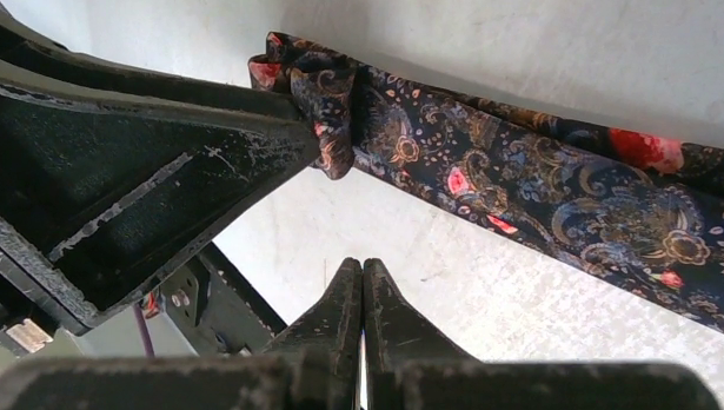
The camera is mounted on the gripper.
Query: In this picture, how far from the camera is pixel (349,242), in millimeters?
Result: 231 millimeters.
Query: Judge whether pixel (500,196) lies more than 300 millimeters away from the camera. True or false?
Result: False.
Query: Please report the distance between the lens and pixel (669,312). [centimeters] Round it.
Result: 14 centimeters.
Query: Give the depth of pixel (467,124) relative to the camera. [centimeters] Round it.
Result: 15 centimeters.
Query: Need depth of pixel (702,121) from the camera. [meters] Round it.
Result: 0.12 meters.
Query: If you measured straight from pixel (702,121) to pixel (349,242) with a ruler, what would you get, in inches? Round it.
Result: 6 inches.
